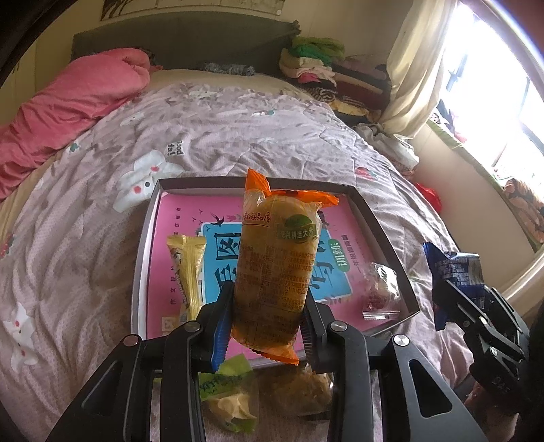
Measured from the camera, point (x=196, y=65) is 50.4 in away.
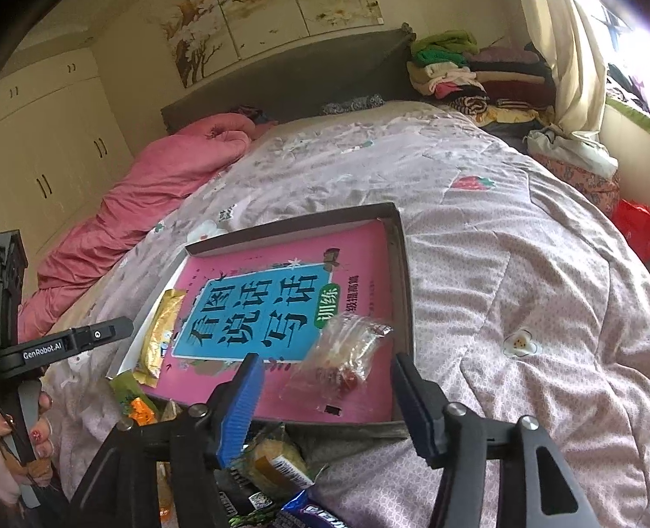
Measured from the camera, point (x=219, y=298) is 11.2 in away.
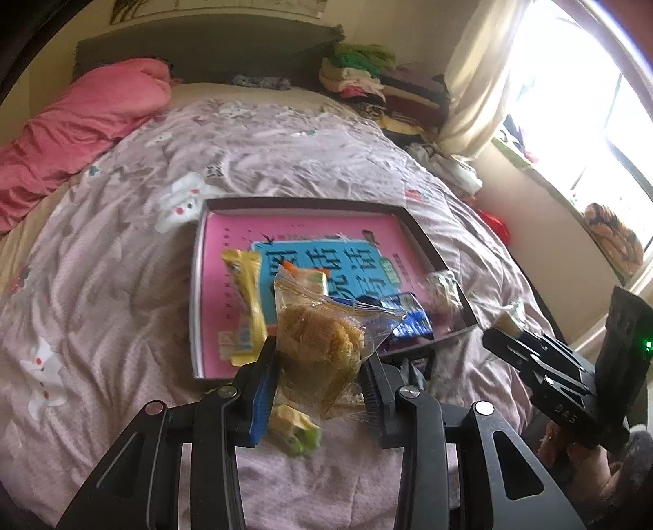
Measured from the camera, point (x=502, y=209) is 54.5 in away.
